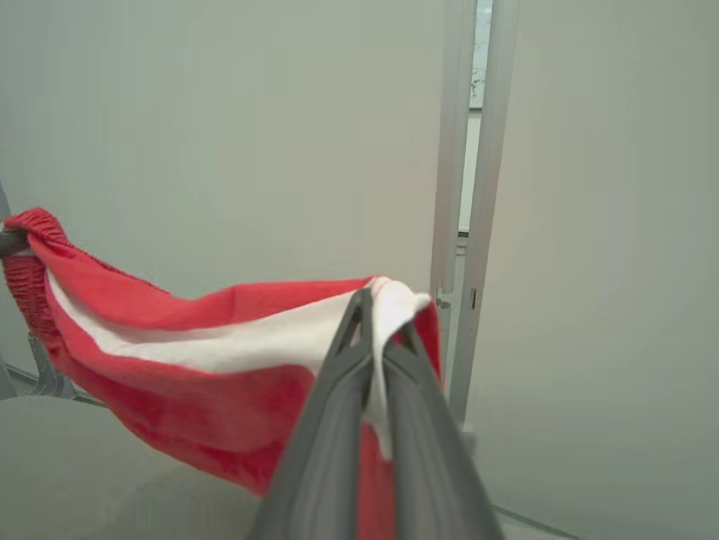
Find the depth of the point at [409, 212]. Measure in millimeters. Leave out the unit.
563

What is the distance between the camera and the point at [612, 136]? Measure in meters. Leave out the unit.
0.446

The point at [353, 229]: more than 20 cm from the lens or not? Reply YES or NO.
YES

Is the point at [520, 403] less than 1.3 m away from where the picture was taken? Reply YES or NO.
YES

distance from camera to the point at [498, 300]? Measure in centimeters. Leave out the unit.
56.6

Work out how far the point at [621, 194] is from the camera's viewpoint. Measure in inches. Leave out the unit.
18.2

